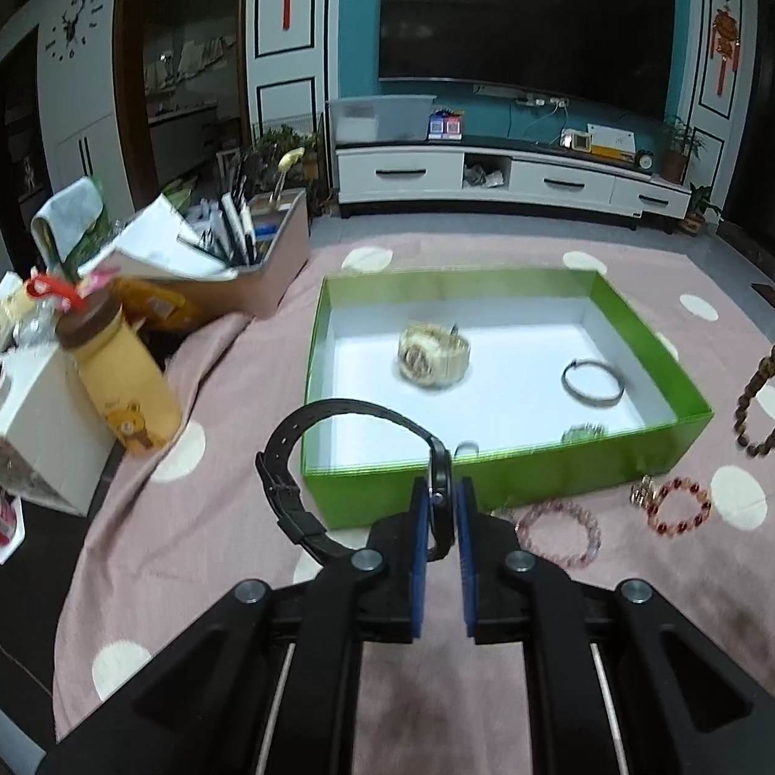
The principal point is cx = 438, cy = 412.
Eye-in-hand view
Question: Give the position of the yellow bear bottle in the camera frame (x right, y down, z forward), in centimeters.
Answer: [-24.5, -0.6, 21.4]

